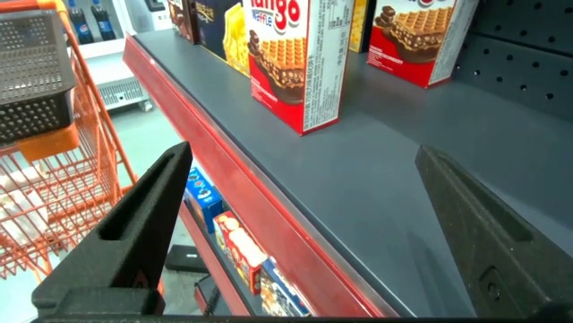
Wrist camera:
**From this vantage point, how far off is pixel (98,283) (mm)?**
Estimated at 62 mm.

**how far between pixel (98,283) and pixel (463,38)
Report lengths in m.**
Best guess: 0.436 m.

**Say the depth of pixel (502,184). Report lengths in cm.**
Around 23.2 cm.

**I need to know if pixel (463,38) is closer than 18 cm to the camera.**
No

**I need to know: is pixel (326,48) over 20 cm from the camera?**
Yes

